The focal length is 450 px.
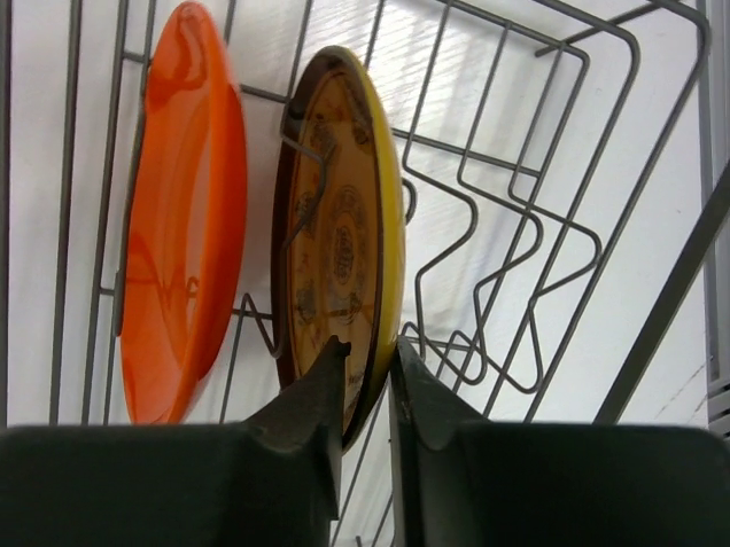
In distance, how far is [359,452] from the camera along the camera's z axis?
0.309 metres

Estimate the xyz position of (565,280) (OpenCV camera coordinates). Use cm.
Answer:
(12.8, 0.4, 28.6)

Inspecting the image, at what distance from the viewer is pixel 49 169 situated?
0.214m

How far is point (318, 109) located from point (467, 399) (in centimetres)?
21.9

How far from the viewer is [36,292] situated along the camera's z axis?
233mm

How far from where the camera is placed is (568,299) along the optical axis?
0.296 m

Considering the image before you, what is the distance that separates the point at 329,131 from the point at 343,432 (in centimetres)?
10.9

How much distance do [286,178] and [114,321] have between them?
12.1cm

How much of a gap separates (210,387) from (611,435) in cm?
26.6

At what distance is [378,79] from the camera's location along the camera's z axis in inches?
8.84

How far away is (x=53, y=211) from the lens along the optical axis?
0.221 m

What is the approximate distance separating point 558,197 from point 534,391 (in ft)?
0.443

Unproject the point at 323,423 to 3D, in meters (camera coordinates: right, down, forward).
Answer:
(-0.007, 0.026, 0.079)

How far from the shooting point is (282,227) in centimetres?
22.1

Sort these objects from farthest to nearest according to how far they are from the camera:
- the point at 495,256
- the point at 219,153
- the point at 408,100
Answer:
the point at 495,256
the point at 408,100
the point at 219,153

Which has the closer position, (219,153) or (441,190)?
(219,153)

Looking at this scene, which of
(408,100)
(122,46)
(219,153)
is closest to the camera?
(219,153)

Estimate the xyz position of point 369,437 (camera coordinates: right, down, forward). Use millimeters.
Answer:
(3, 111, 304)

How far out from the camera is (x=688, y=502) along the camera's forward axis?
0.099 feet

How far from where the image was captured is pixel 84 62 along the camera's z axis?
202 millimetres

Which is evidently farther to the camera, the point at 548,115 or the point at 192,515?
the point at 548,115

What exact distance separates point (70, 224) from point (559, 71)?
0.266 meters

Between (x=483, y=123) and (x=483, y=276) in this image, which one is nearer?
(x=483, y=123)
